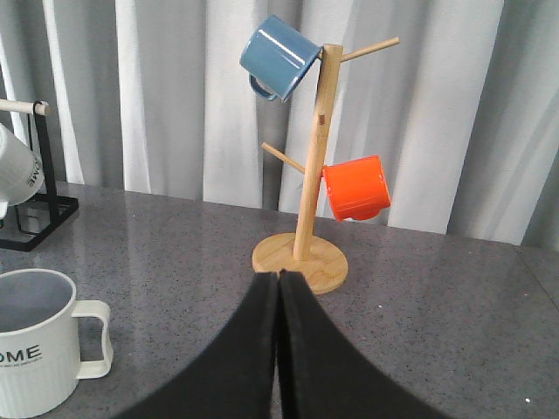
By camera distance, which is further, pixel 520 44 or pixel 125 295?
pixel 520 44

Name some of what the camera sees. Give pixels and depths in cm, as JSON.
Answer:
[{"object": "wooden mug tree", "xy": [302, 236], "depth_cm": 56.2}]

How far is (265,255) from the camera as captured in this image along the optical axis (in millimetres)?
580

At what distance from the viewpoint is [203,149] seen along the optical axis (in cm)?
71.1

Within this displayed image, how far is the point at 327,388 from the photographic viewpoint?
0.203ft

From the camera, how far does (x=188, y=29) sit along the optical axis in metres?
0.626

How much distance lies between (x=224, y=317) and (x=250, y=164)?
27.7cm

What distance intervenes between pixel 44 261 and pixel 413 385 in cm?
45.2

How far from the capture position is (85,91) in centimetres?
68.4

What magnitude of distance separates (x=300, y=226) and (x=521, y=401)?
0.971 feet

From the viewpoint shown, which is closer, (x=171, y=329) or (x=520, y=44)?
(x=171, y=329)

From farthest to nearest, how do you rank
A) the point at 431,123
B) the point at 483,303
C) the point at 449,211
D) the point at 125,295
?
1. the point at 449,211
2. the point at 431,123
3. the point at 483,303
4. the point at 125,295

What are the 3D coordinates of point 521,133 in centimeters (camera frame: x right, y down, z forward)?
(34.7, -9.4, 61.7)

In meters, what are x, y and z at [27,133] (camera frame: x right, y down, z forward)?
(-0.365, -0.096, 0.636)

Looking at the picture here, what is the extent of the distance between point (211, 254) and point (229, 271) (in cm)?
4.3

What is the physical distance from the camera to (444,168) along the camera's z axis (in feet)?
2.123

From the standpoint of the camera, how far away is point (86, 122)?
2.308ft

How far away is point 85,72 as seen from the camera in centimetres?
67.4
